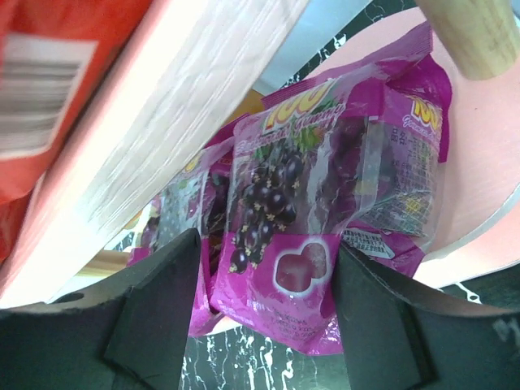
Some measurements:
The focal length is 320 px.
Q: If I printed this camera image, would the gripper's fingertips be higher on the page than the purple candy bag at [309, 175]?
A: no
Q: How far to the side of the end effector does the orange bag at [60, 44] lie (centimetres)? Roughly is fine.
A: 4 centimeters left
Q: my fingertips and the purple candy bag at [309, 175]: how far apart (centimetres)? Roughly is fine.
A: 4 centimeters
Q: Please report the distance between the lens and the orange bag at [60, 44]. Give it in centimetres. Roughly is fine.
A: 6 centimeters
